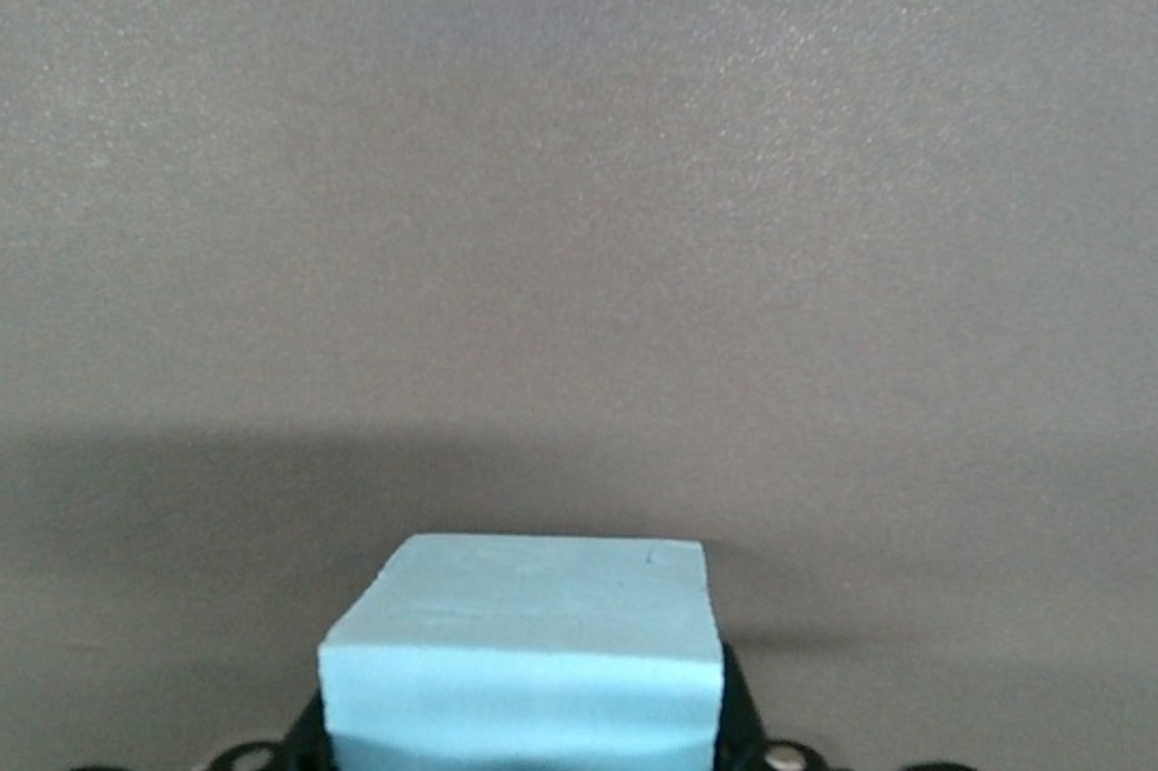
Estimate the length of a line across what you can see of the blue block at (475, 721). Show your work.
Real span ≈ 5.8 cm
Edge pixels: (327, 721), (716, 721)
Span in the image = 716 - 327 = 389 px
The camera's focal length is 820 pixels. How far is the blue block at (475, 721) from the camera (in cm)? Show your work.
Depth = focal length · real span / span in the image = 820 · 5.8 / 389 = 12.2 cm
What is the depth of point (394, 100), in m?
0.171
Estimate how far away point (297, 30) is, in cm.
16.9
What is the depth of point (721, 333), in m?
0.178
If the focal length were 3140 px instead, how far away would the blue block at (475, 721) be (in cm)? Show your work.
Depth = focal length · real span / span in the image = 3140 · 5.8 / 389 = 46.8 cm
